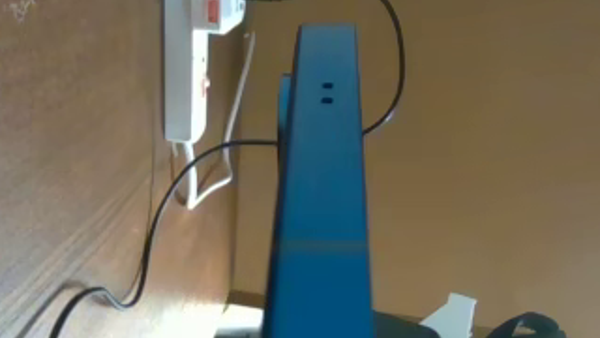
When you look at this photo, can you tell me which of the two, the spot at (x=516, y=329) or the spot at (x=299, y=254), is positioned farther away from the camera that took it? The spot at (x=516, y=329) is the farther one.
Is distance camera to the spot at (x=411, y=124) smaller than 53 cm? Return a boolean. false
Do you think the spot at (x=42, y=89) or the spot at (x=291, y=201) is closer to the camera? The spot at (x=291, y=201) is nearer.
